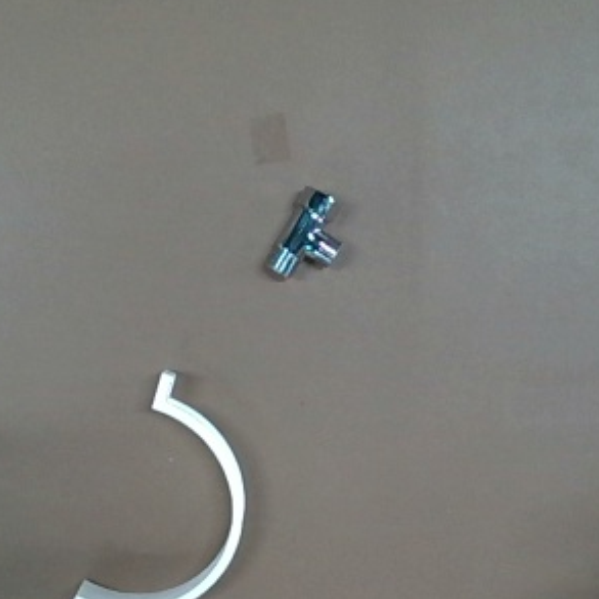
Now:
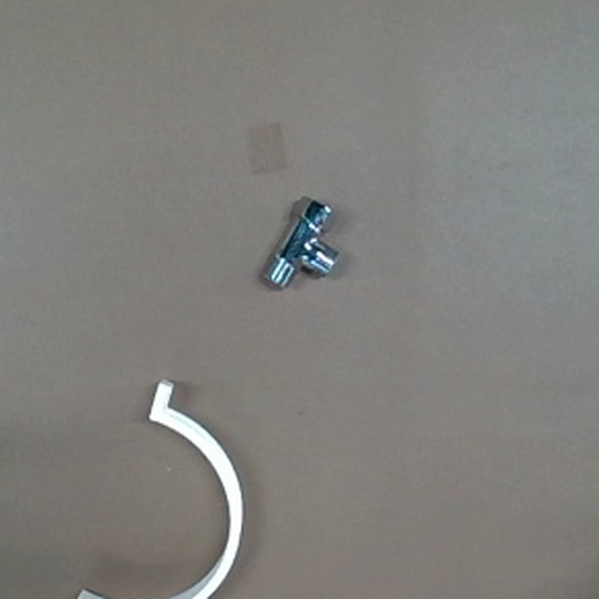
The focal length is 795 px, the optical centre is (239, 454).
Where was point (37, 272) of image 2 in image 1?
[41, 262]
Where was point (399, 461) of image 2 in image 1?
[402, 451]
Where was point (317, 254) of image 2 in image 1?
[321, 244]
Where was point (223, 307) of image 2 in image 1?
[227, 297]
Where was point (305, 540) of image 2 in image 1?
[307, 531]
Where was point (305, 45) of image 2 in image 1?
[309, 36]
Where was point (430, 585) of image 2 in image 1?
[432, 577]
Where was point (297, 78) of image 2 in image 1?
[301, 69]
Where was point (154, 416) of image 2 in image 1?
[156, 405]
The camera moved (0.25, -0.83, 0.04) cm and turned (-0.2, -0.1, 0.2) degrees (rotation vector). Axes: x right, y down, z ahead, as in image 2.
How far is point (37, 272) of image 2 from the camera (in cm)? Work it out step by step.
Same point in image 1: (41, 262)
Lens distortion: small
Without the rotation = (41, 262) rotated by (0.2, 0.1, -0.2) degrees = (42, 260)
Parallax in y = 260 − 272 = -12 px
Pixels from centre = 260 − 454 = -194 px
Depth = (focal length × move down − pixels from centre × move ahead) / parallax = (795 × (-0.83) − (-194) × 0.04) / (-12) = (-659.85 − (-7.76)) / (-12) = -652.09 / (-12) = 54.3 cm
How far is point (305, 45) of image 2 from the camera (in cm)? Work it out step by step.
Same point in image 1: (309, 36)
Lens distortion: small
Without the rotation = (309, 36) rotated by (0.2, 0.1, -0.2) degrees = (309, 32)
Parallax in y = 32 − 45 = -13 px
Pixels from centre = 32 − 454 = -422 px
Depth = (focal length × move down − pixels from centre × move ahead) / parallax = (795 × (-0.83) − (-422) × 0.04) / (-13) = (-659.85 − (-16.88)) / (-13) = -642.97 / (-13) = 49.5 cm
